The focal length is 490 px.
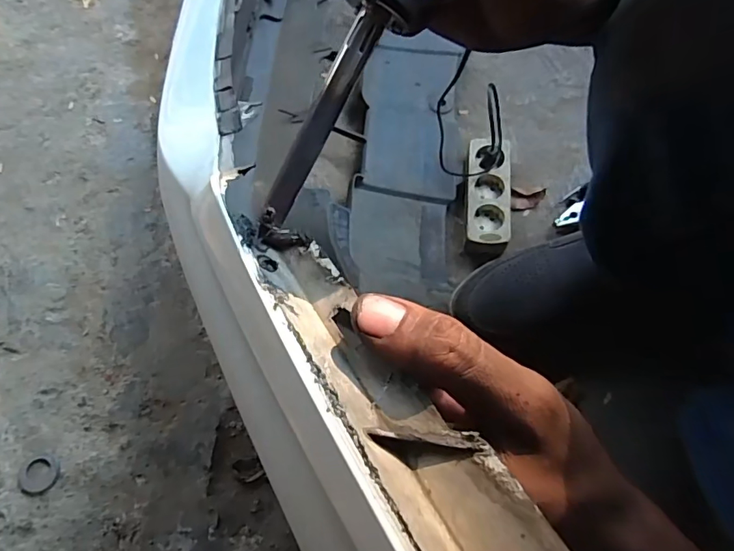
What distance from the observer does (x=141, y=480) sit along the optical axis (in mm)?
532

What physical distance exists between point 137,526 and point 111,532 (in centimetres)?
3.4

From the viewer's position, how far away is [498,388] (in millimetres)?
160

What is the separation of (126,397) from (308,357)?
49.2cm

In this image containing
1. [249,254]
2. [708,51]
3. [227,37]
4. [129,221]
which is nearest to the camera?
[249,254]

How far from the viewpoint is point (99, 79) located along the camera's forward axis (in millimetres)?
709

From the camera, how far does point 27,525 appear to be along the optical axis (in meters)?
0.517

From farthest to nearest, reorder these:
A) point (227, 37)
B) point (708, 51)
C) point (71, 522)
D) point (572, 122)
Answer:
point (572, 122) → point (71, 522) → point (227, 37) → point (708, 51)

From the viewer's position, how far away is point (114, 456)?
0.544 metres

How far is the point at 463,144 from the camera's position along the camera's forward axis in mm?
718

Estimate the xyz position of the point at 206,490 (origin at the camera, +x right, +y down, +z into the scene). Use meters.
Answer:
(-0.181, 0.241, 0.533)

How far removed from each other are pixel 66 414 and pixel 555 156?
0.728m

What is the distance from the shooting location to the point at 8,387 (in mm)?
562

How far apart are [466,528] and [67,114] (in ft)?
2.580

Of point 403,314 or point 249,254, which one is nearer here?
point 403,314

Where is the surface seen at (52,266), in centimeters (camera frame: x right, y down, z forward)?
(-41.8, -1.3, 61.0)

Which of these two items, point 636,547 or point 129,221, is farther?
point 129,221

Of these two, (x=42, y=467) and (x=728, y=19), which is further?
(x=42, y=467)

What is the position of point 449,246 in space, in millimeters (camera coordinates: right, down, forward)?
(111, -40, 687)

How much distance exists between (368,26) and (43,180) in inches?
26.13

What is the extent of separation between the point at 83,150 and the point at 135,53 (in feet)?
0.605

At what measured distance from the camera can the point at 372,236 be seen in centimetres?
63.1

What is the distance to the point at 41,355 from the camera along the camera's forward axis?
576 millimetres
